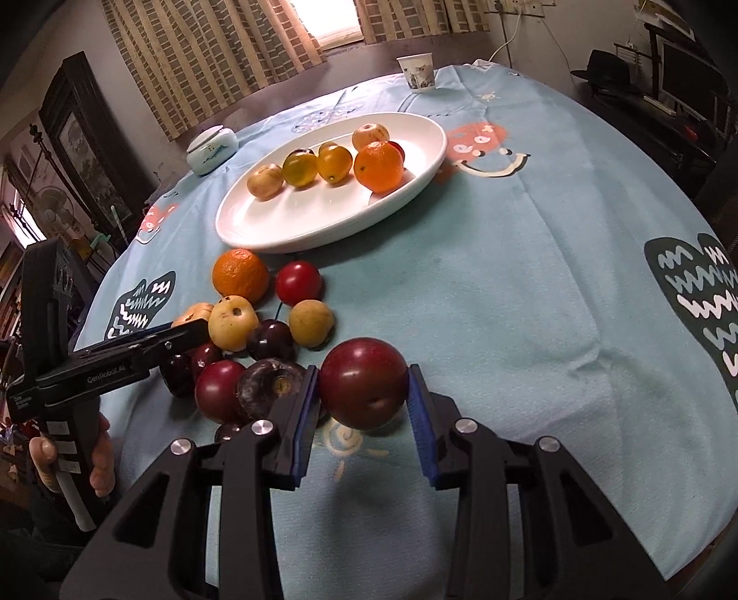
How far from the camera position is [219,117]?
103.7cm

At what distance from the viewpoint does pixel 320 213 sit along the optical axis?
252mm

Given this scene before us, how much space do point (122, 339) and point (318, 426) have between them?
0.179 m

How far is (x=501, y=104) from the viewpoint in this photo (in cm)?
30.0

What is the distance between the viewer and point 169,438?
157mm

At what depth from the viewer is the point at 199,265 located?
28.9 cm

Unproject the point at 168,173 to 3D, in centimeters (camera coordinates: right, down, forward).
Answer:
(-118.8, -77.4, 127.5)

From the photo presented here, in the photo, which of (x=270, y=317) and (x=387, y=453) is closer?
(x=387, y=453)

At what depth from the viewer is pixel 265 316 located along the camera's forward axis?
20.2cm

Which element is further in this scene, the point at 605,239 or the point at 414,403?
the point at 605,239

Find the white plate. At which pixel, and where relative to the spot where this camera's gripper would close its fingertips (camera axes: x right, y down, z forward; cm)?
(258, 226), offset (-11.2, -11.5, 14.4)

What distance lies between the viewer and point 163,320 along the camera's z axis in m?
0.250

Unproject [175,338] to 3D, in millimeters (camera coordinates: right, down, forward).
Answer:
(-128, 24, 159)

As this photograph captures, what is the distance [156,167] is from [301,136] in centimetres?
158.6

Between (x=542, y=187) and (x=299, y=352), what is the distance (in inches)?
9.06

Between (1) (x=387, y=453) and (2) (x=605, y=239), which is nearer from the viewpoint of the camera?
(1) (x=387, y=453)

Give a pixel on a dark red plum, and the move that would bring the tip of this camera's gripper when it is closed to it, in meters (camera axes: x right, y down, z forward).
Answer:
[363,389], offset (-0.002, -0.003, -0.024)

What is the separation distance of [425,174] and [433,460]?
0.607 feet

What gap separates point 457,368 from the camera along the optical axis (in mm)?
136
